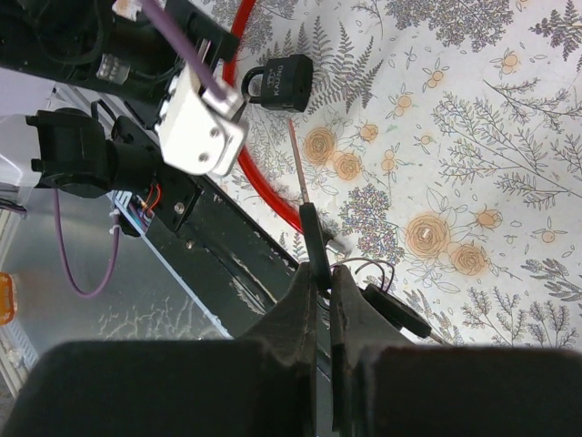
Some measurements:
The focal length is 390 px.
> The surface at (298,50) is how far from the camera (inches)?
17.0 in
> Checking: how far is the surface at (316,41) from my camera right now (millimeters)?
420 mm
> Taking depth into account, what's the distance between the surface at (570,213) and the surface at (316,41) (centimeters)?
29.7 cm
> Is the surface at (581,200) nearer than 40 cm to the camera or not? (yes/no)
Yes
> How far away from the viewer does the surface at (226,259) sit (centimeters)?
48.0 cm
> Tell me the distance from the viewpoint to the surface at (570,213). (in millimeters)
285 mm
